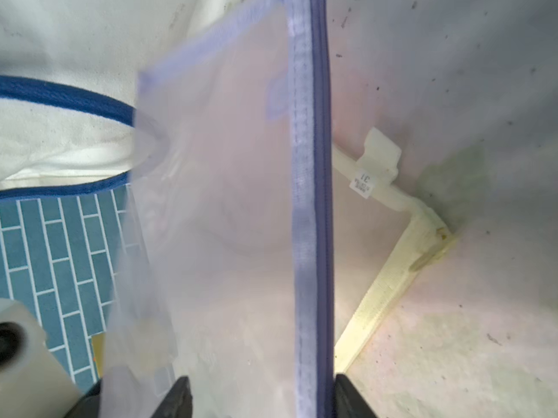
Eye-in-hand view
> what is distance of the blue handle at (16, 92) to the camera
16.4 cm
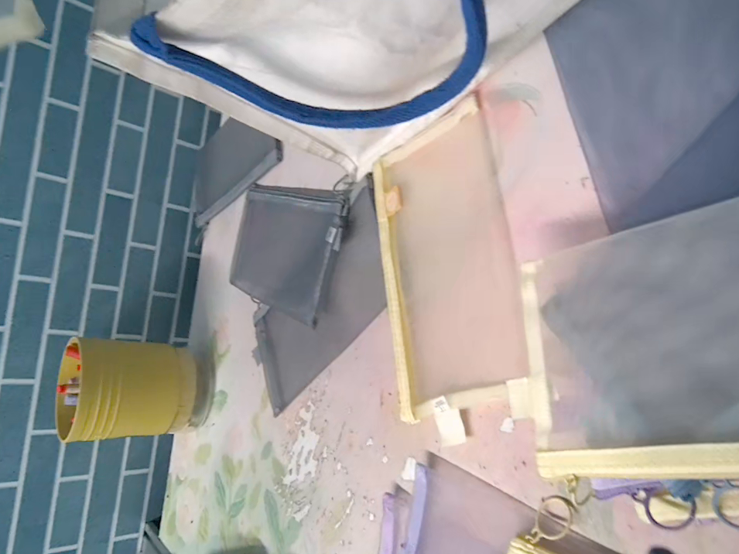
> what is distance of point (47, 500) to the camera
73.7 cm
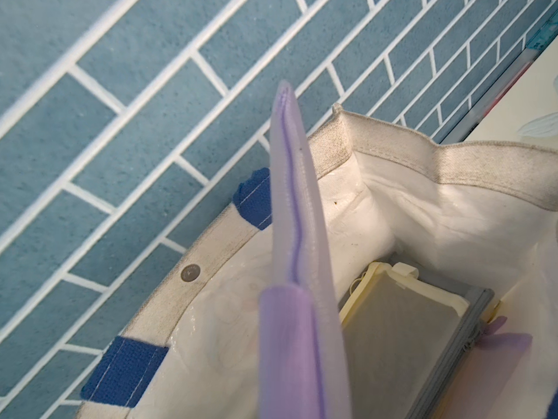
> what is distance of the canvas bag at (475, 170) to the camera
14.2 cm
